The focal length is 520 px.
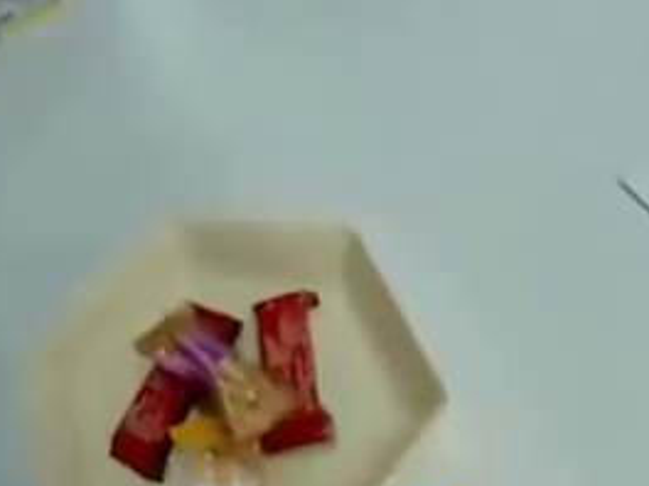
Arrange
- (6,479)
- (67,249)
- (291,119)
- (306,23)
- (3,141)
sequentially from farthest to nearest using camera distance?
(306,23), (3,141), (291,119), (67,249), (6,479)

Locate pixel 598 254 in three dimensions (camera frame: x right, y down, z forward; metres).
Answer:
(0.179, 0.001, 0.312)

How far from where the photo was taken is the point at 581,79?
47.1 cm

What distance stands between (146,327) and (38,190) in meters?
0.220

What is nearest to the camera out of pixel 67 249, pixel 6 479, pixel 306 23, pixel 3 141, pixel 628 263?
pixel 6 479

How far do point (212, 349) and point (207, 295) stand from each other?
2.87 inches

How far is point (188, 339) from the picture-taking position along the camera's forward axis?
9.48 inches

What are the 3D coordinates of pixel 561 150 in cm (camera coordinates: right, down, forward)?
(18.7, -8.2, 38.8)

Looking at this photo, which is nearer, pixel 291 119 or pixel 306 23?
pixel 291 119

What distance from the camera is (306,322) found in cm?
26.9

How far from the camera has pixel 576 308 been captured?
0.934ft

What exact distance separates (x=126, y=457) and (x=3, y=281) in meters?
0.203

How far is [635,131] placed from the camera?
409 millimetres

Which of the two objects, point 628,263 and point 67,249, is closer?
point 628,263

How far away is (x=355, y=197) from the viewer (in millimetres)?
361

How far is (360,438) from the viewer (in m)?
0.237

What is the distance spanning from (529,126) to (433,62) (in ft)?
0.426

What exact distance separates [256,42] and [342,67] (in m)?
0.121

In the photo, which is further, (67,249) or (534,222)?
(67,249)

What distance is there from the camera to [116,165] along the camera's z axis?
1.379 ft

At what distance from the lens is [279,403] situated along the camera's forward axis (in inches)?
8.98

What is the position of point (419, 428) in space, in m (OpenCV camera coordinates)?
(0.041, 0.081, 0.215)

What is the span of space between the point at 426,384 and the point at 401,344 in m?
0.026
